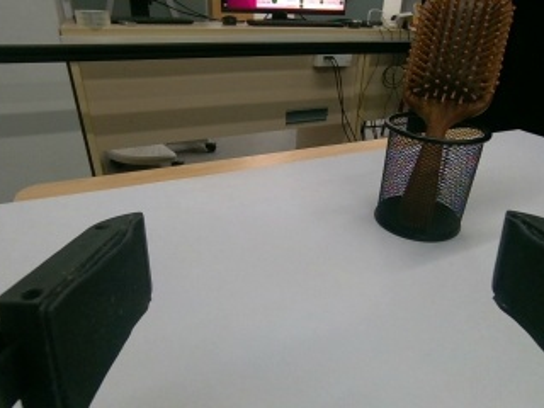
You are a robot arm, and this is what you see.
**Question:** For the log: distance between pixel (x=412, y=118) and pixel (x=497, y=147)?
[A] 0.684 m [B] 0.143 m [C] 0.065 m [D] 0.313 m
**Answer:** D

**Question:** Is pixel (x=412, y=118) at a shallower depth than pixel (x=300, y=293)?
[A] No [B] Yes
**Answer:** A

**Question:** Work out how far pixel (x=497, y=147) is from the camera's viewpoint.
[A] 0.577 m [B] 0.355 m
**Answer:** A

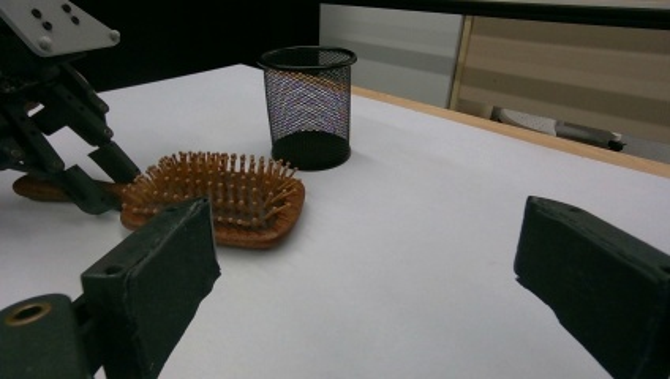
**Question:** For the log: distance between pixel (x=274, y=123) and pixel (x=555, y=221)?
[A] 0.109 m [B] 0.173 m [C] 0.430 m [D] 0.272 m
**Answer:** D

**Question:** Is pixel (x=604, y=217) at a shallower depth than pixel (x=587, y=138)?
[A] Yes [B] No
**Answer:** A

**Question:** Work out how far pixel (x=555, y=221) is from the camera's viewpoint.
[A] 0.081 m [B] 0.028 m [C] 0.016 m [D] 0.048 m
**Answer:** A

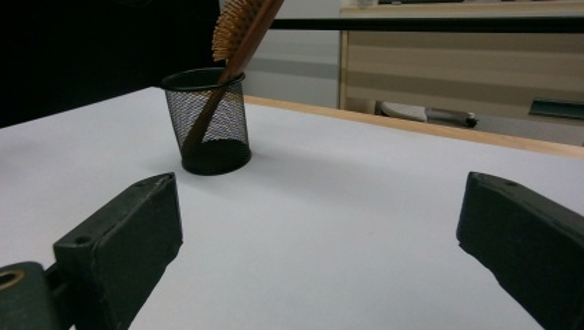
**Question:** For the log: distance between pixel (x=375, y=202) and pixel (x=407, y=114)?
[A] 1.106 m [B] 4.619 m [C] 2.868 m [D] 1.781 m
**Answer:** D

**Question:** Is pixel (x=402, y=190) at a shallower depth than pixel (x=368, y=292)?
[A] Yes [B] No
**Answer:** B

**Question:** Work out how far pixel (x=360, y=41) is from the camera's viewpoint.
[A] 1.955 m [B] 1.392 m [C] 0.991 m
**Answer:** B

